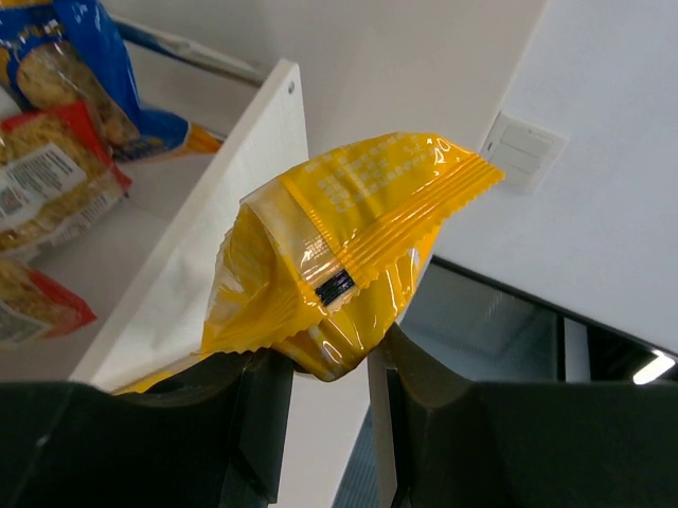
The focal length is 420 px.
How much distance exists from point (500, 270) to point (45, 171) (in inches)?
23.59

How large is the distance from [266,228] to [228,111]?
466 millimetres

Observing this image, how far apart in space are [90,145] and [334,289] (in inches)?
18.98

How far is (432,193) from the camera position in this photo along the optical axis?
11.0cm

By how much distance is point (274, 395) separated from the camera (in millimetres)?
104

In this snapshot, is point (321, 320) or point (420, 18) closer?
point (321, 320)

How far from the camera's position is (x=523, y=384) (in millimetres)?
33

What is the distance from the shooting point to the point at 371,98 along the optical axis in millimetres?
507

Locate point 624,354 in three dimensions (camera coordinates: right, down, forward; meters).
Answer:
(1.719, 0.642, 2.560)

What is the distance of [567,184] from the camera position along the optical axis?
51.6 centimetres

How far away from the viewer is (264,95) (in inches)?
15.12

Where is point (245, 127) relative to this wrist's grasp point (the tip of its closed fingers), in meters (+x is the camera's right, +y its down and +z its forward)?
(-0.086, -0.129, 0.221)

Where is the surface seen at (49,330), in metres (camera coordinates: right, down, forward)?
(-0.328, 0.087, 0.451)

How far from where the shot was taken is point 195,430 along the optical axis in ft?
0.174

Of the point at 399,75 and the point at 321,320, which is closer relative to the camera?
the point at 321,320

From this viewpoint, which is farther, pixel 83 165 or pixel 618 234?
pixel 618 234

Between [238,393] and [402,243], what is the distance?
52 millimetres

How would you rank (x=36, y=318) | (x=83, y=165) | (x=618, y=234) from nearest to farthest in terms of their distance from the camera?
1. (x=36, y=318)
2. (x=83, y=165)
3. (x=618, y=234)

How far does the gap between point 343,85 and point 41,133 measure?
0.334 meters

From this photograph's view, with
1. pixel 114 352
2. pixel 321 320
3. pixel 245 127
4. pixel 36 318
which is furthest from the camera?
pixel 36 318

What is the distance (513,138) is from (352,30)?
8.98 inches

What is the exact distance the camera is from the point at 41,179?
0.442 metres

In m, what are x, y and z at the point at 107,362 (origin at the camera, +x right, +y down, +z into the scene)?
(-0.175, 0.081, 0.299)

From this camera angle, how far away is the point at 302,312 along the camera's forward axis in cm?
9.6

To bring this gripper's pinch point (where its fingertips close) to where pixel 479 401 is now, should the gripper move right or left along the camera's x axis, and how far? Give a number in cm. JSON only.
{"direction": "right", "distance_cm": 1.6}

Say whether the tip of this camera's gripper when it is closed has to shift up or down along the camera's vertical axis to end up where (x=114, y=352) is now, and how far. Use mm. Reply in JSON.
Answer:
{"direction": "down", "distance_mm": 56}

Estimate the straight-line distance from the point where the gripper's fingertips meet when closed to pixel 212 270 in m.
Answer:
0.287
